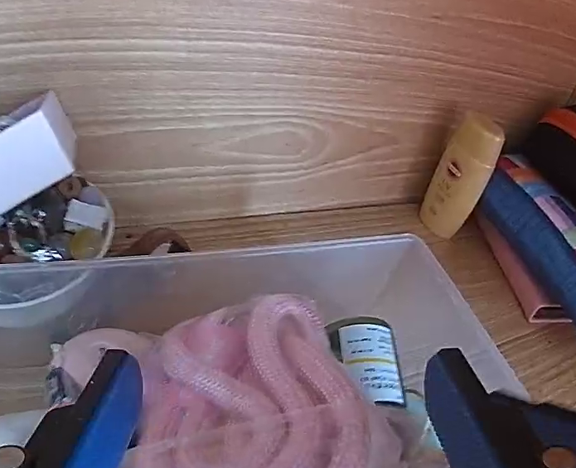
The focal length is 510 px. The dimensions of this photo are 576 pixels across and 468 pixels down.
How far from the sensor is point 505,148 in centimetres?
43.5

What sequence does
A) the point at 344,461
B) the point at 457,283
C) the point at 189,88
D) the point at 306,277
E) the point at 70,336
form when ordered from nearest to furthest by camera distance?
the point at 344,461, the point at 70,336, the point at 306,277, the point at 189,88, the point at 457,283

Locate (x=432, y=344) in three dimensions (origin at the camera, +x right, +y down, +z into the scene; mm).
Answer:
(77, 59, 261)

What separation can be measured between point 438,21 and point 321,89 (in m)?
0.098

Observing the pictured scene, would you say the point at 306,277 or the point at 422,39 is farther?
the point at 422,39

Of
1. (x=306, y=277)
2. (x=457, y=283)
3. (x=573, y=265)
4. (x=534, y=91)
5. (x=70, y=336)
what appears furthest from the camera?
(x=534, y=91)

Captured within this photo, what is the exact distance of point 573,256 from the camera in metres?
0.323

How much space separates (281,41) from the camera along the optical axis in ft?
0.962

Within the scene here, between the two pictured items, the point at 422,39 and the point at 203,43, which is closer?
the point at 203,43

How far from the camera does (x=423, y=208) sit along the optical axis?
0.414m

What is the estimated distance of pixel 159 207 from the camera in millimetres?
337

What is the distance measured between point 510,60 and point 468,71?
0.145ft

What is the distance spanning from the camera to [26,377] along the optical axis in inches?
9.09

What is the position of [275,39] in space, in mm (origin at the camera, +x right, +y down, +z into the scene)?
(-7, -117, 291)

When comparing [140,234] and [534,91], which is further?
[534,91]

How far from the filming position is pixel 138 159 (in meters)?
0.308

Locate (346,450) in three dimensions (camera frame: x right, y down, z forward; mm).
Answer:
(17, 61, 135)

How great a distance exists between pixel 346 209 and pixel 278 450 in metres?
0.287

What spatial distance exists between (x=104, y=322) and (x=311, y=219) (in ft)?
0.633

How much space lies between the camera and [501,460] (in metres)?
0.077

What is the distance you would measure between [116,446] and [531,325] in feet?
1.103

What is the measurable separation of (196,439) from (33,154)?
0.142m

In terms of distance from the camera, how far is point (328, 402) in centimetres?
15.0
